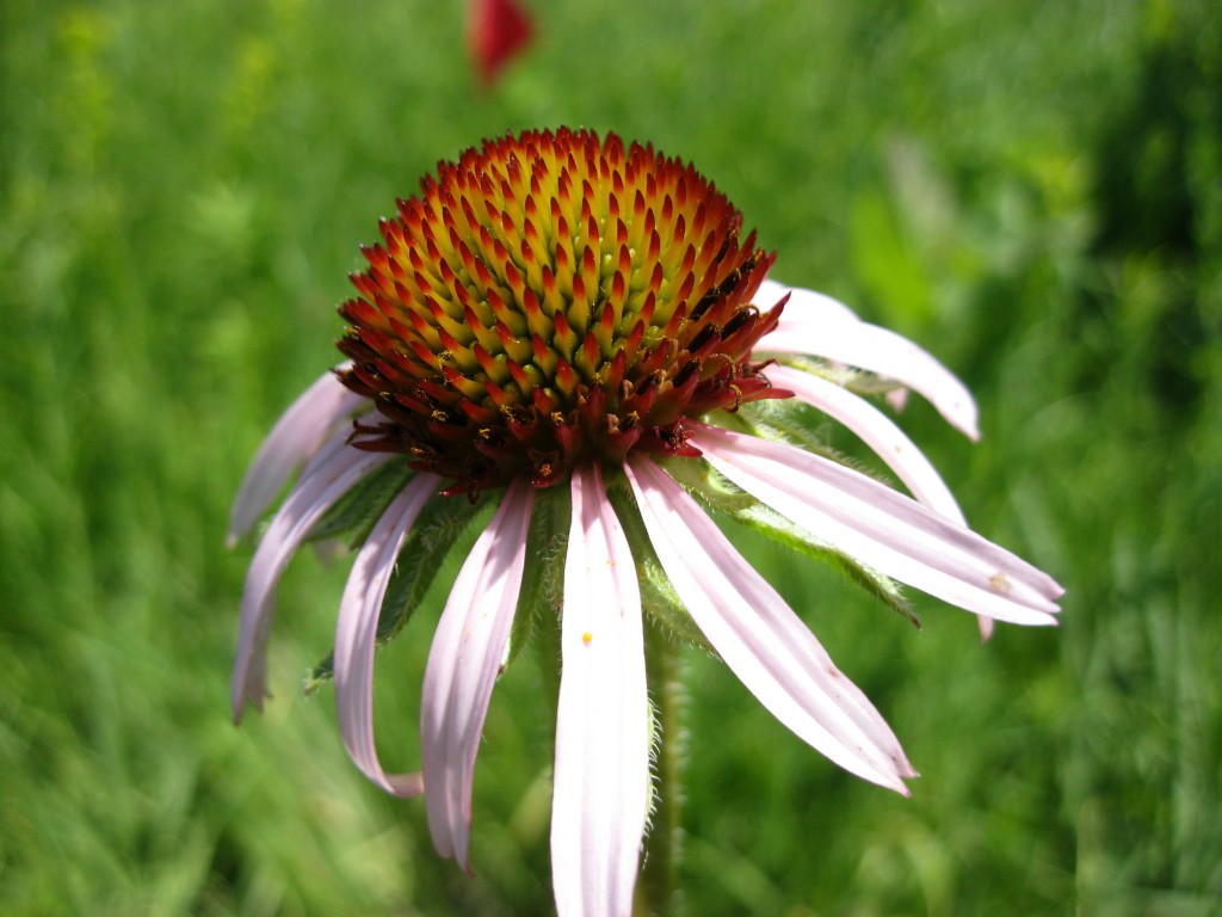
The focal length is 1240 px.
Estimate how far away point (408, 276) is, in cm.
8.8
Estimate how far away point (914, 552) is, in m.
0.074
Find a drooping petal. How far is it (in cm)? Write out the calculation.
Position in the image: (468, 669)
Opposite edges: (439, 853), (519, 478)
Apparent span = sqrt((519 - 439)^2 + (853 - 478)^2) = 383 px
Real span: about 2.3 cm
Distance from the camera = focal length * real span / apparent span = 1240 * 2.3 / 383 = 7.4 cm
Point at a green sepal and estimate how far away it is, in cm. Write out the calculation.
Position in the image: (420, 565)
Opposite edges: (308, 693), (479, 502)
Apparent span = sqrt((479 - 308)^2 + (693 - 502)^2) = 256 px
Real span: about 1.7 cm
Distance from the camera = focal length * real span / apparent span = 1240 * 1.7 / 256 = 8.2 cm
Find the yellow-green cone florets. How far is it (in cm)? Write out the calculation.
Position in the image: (555, 309)
Opposite edges: (343, 371), (767, 254)
Apparent span = sqrt((767 - 343)^2 + (371 - 254)^2) = 440 px
Real span: about 3.0 cm
Distance from the camera = focal length * real span / apparent span = 1240 * 3.0 / 440 = 8.5 cm
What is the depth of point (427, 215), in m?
0.089
